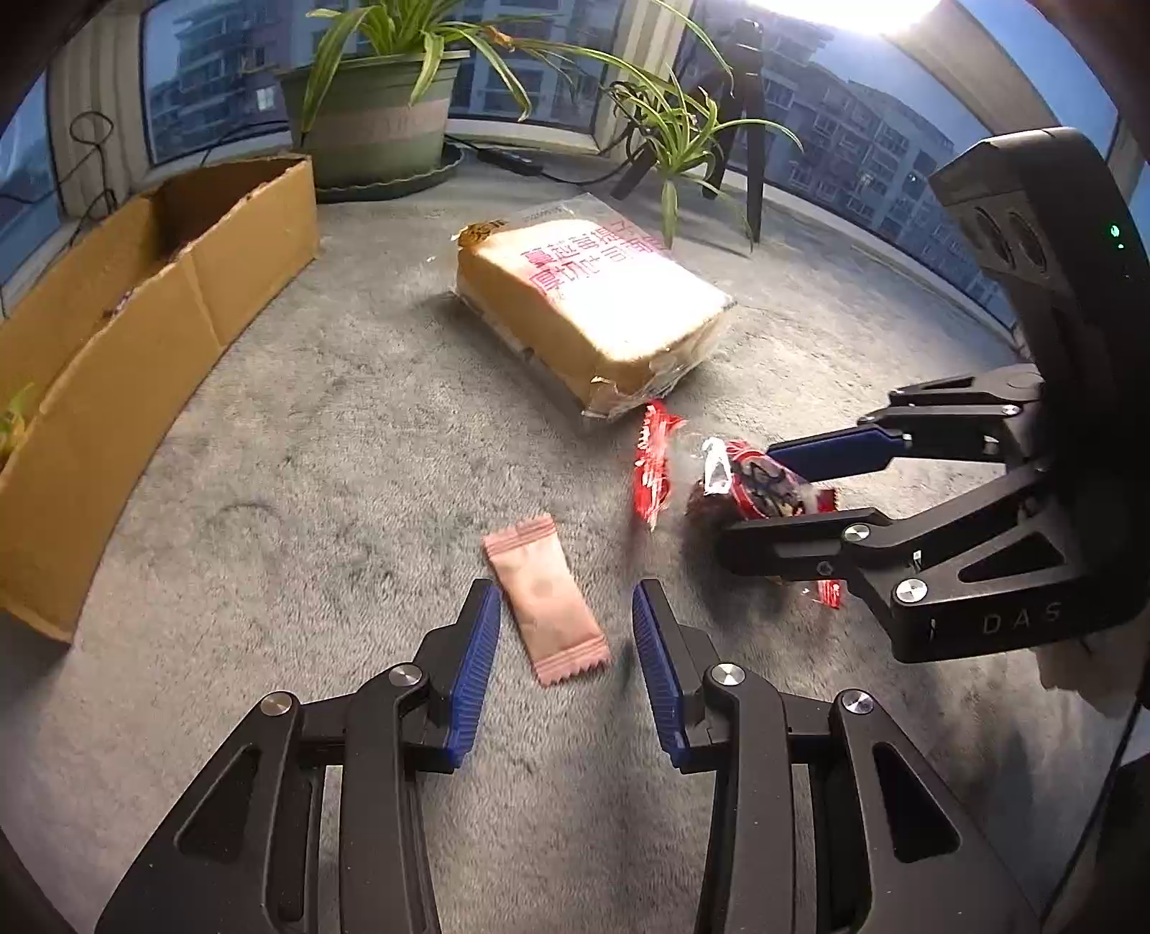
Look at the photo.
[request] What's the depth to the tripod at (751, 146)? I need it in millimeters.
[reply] 266 millimeters.
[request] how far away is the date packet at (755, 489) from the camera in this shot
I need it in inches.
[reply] 5.4 inches.
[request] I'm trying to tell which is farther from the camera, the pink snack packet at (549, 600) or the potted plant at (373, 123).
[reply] The potted plant.
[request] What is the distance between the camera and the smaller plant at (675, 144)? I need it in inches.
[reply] 9.4 inches.
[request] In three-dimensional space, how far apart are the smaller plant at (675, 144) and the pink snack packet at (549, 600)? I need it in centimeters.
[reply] 30.2 centimeters.
